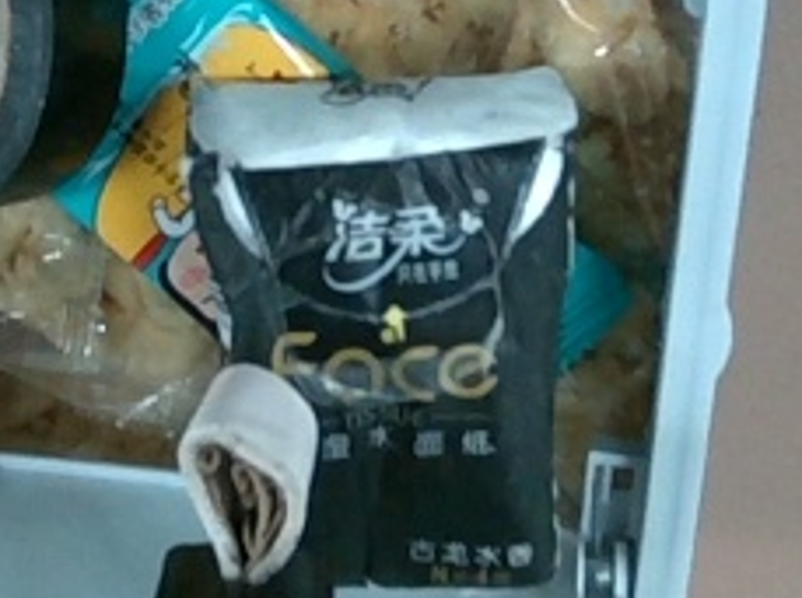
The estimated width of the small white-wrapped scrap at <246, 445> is 15 mm.
